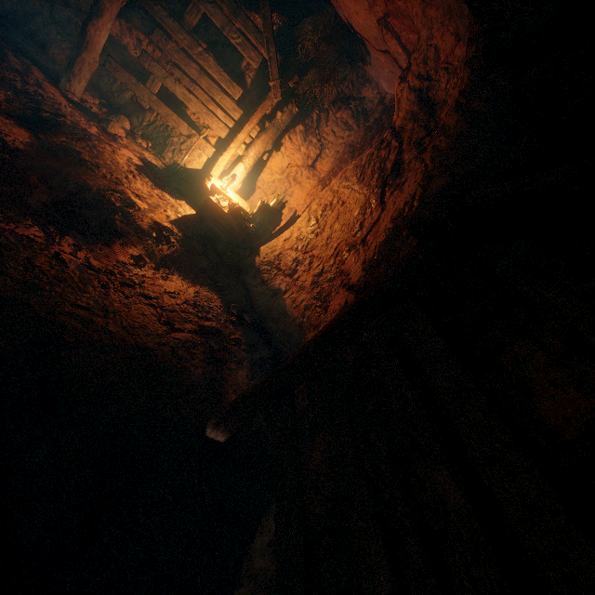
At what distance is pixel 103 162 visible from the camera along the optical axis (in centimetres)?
484

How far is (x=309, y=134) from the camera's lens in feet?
23.6

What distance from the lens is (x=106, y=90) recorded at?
22.2 feet

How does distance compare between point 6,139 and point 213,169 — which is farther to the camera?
point 213,169

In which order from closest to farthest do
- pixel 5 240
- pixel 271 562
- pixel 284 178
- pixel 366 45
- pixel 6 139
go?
pixel 271 562
pixel 5 240
pixel 6 139
pixel 366 45
pixel 284 178

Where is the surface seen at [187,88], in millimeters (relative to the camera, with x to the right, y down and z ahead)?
(-2456, -4653, 6633)

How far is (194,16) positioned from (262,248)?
4.56 metres

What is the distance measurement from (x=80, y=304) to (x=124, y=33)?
6.65 m

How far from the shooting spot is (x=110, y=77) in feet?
21.8

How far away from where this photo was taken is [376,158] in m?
4.45

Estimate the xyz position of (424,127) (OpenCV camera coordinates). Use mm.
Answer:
(1689, -2258, 3959)

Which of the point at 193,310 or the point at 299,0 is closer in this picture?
the point at 193,310

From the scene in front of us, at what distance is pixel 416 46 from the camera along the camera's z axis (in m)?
4.09

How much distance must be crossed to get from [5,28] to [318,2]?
6120mm

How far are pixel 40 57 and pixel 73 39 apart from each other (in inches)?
30.2

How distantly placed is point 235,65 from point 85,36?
2.73 meters

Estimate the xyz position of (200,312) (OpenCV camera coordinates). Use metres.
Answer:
(-1.41, 0.22, 4.31)

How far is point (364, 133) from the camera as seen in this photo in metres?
6.79

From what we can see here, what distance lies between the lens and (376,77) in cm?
655

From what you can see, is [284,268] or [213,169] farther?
[213,169]

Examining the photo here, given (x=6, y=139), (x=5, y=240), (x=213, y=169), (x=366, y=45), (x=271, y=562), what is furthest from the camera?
(x=213, y=169)

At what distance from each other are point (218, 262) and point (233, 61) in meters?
4.46

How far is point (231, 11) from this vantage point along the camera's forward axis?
5.62m
